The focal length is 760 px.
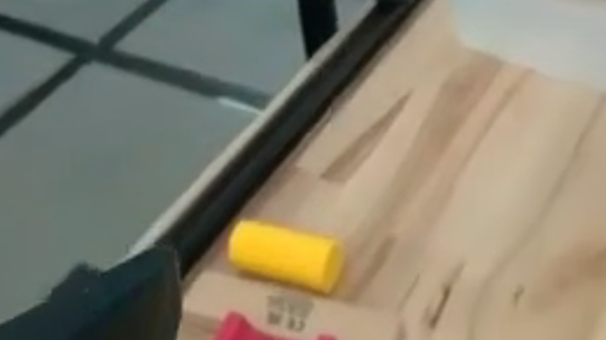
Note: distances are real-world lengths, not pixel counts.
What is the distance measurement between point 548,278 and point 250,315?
0.167 metres

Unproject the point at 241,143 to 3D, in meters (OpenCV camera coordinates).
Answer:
(-0.041, -0.019, 0.522)

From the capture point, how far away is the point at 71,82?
2.148 m

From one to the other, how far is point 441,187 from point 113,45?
1928 millimetres

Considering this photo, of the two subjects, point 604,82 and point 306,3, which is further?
point 306,3

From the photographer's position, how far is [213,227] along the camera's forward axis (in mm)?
475

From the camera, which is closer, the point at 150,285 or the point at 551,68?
the point at 150,285

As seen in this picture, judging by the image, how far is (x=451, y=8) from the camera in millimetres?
626

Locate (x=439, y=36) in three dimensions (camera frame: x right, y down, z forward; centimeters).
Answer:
(11.1, -10.8, 60.1)

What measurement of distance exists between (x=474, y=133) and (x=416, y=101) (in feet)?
0.181

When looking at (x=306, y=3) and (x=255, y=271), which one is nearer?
(x=255, y=271)

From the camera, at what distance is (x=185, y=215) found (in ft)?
1.565

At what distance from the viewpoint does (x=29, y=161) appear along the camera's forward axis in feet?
6.314

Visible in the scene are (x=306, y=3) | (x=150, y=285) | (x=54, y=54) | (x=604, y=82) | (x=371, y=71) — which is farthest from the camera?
(x=54, y=54)

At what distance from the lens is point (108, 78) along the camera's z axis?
2140 millimetres

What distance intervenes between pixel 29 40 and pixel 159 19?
1.318 ft

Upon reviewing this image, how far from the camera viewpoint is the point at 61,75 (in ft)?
7.169

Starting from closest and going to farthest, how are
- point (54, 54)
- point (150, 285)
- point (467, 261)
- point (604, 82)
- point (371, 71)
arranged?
point (150, 285)
point (467, 261)
point (604, 82)
point (371, 71)
point (54, 54)

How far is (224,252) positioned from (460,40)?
0.853ft

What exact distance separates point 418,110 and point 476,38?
0.085 meters

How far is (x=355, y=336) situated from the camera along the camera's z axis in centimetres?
39.6

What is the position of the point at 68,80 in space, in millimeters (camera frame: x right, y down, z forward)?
(-652, -253, 2160)

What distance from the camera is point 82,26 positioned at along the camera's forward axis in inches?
93.01
